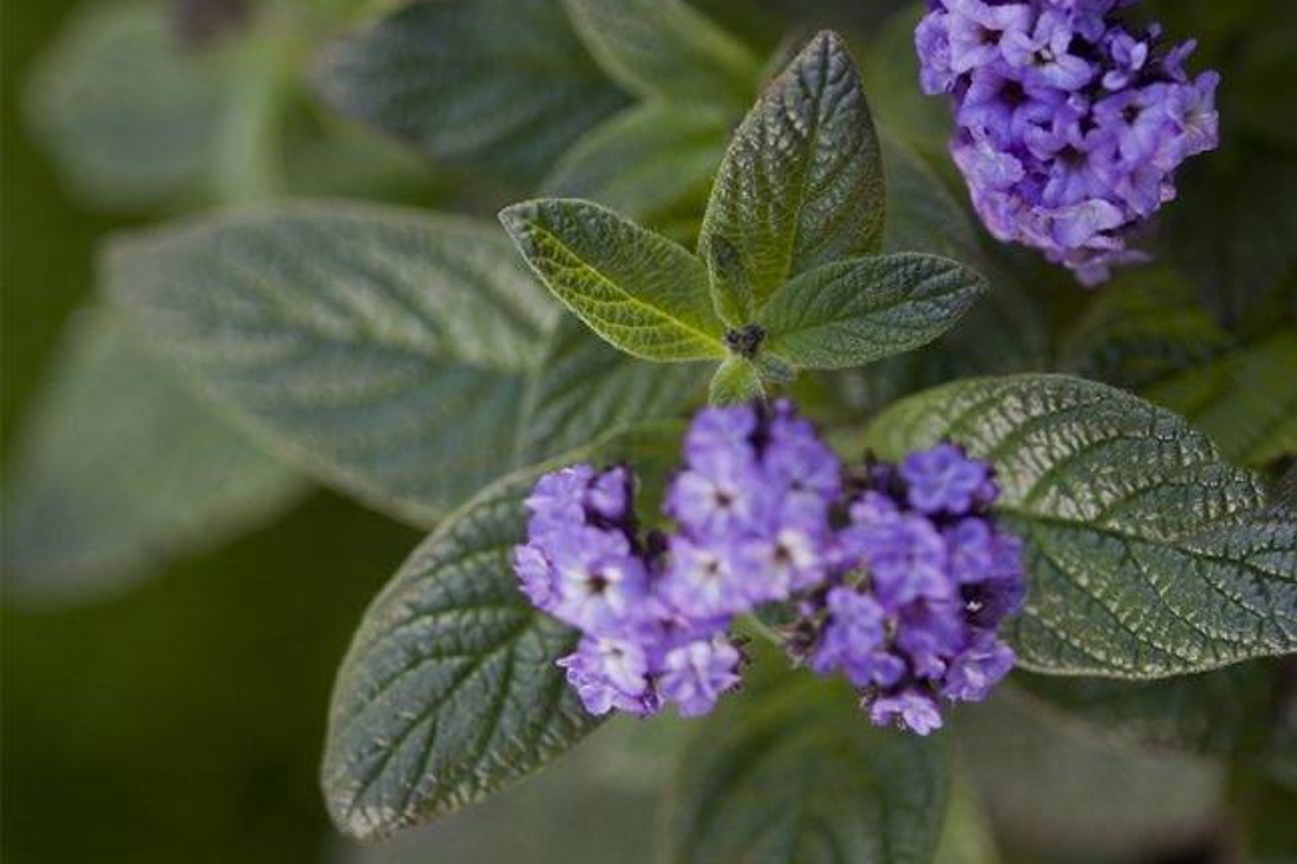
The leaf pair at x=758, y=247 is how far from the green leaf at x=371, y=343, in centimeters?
5.0
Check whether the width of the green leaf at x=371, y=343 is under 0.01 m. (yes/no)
no
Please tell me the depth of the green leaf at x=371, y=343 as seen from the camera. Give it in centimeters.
26.5
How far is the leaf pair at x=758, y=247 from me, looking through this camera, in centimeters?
23.1
